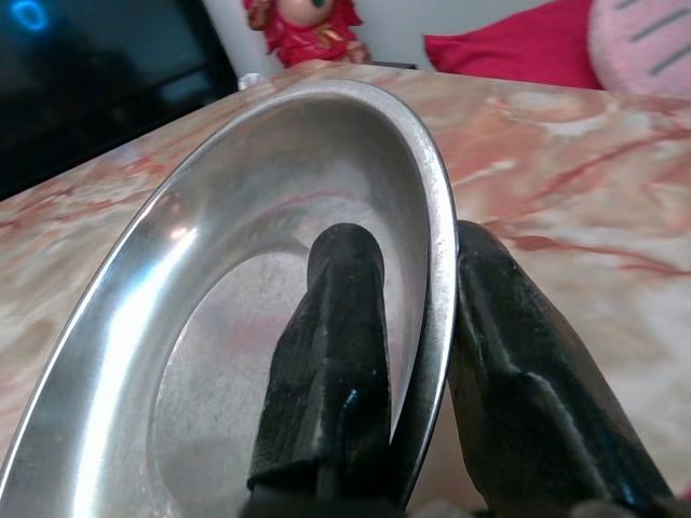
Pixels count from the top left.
which of point (123, 389) and point (622, 382) does the camera see from farther away

point (123, 389)

Taking depth into account, what's the distance between point (539, 225) and point (673, 335)?

88 millimetres

What depth does the camera see point (539, 225) at?

233 millimetres

i need the depth for point (232, 411)

142 millimetres

I'd like the distance from the camera to point (219, 472).

132 millimetres

